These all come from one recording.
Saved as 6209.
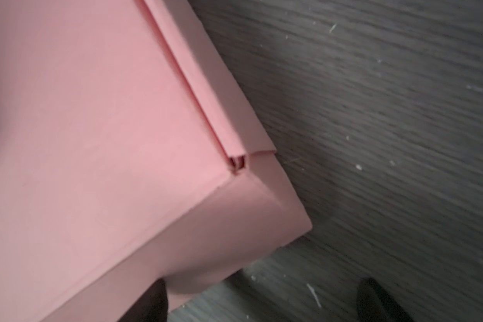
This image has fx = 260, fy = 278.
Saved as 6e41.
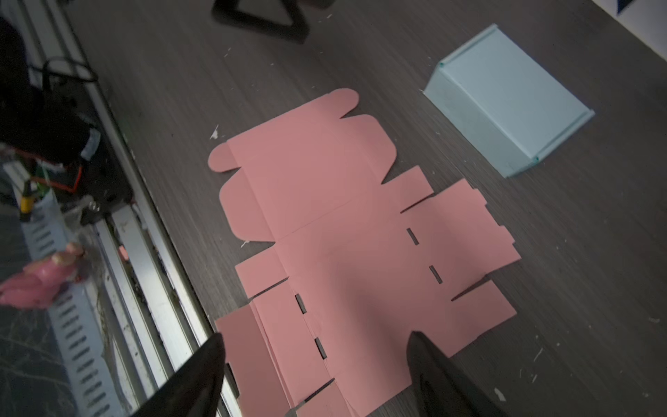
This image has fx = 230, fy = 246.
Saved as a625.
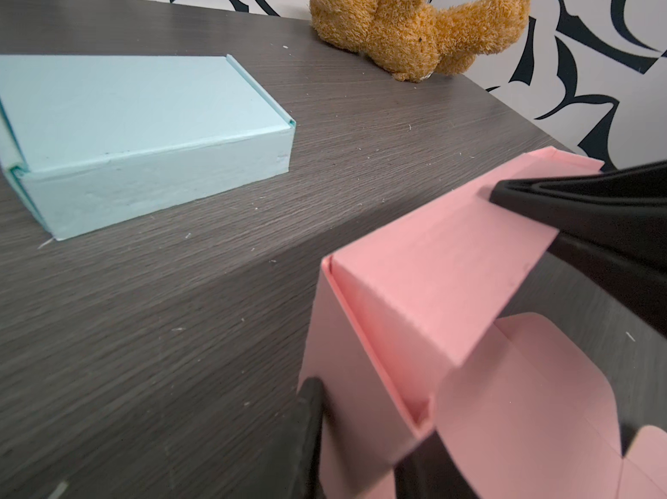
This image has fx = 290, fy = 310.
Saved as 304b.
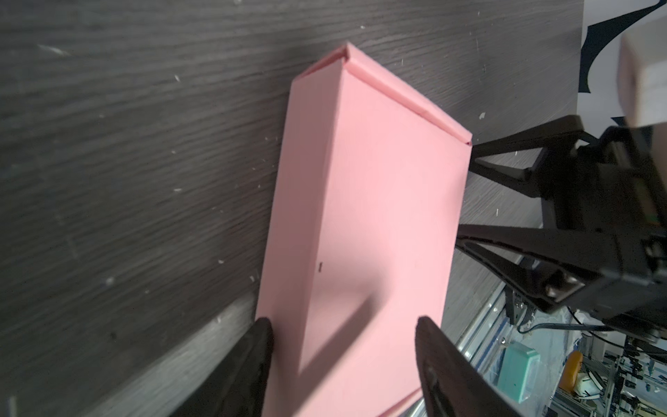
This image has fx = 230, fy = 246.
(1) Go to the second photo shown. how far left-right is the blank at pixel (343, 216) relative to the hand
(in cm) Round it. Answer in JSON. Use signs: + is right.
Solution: {"right_cm": 3}
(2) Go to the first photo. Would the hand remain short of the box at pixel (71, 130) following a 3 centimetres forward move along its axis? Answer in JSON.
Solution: {"value": false}
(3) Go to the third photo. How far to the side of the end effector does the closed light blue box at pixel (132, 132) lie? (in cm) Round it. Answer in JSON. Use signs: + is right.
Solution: {"right_cm": -12}
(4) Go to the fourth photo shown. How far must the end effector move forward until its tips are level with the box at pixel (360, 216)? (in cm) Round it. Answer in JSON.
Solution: {"value_cm": 2}
